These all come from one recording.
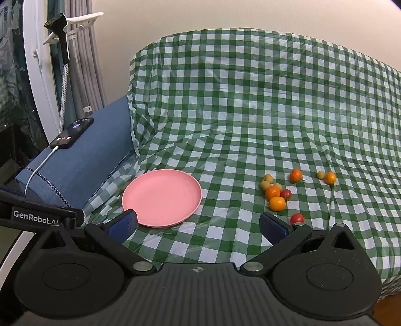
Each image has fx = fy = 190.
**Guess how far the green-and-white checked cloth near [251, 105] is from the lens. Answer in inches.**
approximately 27.8 in

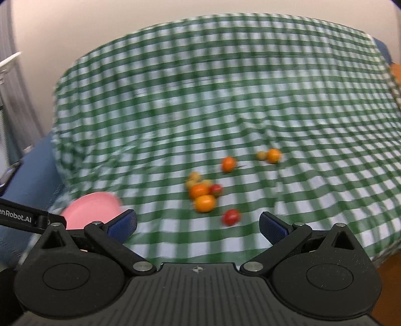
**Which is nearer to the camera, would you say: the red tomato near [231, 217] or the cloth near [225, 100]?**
the red tomato

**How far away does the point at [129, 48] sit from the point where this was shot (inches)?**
approximately 23.6 in

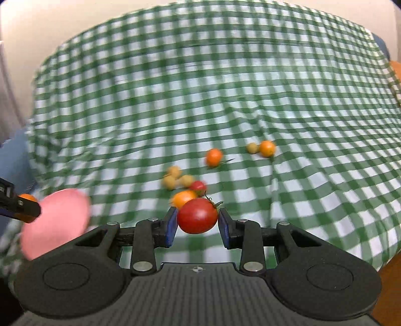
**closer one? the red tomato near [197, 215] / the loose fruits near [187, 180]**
the red tomato

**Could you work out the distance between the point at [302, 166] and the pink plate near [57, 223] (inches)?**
approximately 21.0 in

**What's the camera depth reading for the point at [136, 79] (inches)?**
approximately 22.2 in

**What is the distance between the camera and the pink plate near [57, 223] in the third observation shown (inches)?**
approximately 12.1 in

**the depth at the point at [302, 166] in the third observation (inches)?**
approximately 13.5 in

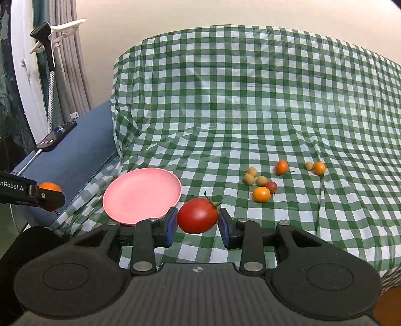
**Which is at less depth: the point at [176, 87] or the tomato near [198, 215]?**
the tomato near [198, 215]

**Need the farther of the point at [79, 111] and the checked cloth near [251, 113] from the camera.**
the point at [79, 111]

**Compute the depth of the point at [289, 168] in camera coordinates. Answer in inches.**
approximately 19.9 in

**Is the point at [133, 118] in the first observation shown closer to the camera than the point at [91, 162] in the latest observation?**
no

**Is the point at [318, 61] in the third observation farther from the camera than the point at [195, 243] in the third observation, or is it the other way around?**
the point at [318, 61] in the third observation

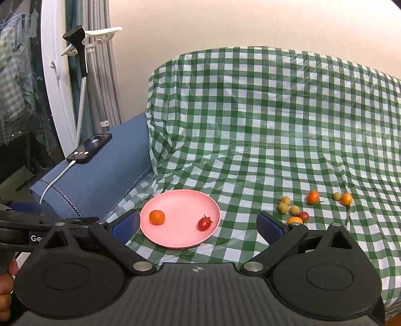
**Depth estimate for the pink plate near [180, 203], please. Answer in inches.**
approximately 19.7 in

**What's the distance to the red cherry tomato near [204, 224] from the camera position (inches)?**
approximately 16.2 in

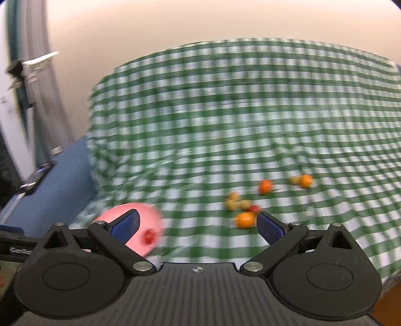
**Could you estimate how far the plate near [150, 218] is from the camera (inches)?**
approximately 17.6 in

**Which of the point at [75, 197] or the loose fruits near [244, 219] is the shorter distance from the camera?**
the loose fruits near [244, 219]

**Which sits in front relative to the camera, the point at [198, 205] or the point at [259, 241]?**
the point at [259, 241]

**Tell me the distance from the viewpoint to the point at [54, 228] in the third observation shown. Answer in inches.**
approximately 11.7 in

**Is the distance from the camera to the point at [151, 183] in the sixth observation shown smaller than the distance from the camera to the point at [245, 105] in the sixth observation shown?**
yes

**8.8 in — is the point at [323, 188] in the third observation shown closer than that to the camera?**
no

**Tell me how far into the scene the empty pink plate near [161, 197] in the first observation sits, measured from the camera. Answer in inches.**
approximately 18.3 in

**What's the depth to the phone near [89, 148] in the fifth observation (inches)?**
approximately 17.7 in

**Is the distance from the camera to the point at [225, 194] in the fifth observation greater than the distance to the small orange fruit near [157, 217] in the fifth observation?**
yes

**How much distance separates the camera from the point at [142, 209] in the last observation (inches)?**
approximately 18.5 in

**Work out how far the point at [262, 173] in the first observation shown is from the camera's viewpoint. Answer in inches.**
approximately 20.9 in

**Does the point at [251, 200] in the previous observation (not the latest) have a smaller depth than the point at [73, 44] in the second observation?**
yes

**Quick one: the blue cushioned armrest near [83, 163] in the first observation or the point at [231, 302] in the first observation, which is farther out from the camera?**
the blue cushioned armrest near [83, 163] in the first observation

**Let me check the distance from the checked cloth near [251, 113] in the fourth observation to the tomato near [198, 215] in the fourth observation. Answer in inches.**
approximately 26.1 in

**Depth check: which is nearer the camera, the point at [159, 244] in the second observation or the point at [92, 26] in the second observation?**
the point at [159, 244] in the second observation

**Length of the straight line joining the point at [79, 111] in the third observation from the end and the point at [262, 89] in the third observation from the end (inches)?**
approximately 39.4 in

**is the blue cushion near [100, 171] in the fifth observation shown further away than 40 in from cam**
no

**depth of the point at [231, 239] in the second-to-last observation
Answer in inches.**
approximately 15.7 in

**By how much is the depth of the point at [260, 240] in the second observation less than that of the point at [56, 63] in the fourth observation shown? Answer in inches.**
10.4 in

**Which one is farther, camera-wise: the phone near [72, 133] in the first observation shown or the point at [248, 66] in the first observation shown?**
the point at [248, 66] in the first observation shown

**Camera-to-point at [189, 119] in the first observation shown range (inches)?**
approximately 29.1 in

